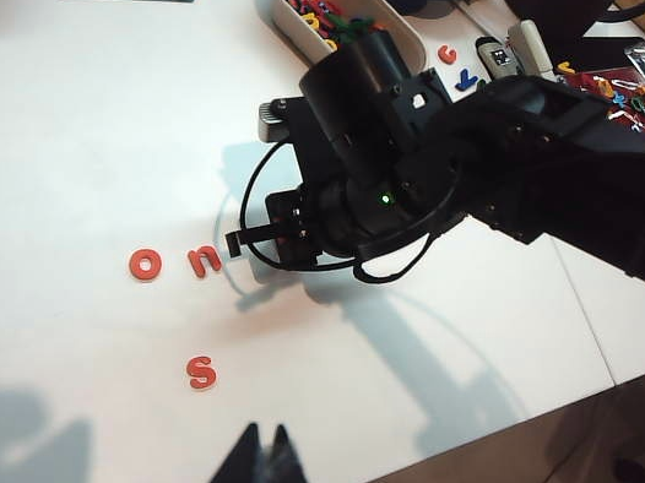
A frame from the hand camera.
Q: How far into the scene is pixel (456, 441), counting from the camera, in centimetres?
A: Roughly 49.0 centimetres from the viewpoint.
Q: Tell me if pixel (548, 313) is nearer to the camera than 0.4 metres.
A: no
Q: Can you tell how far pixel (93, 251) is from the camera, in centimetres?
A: Roughly 43.4 centimetres.
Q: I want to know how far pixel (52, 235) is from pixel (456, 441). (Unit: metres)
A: About 0.374 metres apart.
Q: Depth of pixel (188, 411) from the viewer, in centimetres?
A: Depth: 41.8 centimetres.
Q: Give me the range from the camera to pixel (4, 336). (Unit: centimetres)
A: Approximately 39.0 centimetres.
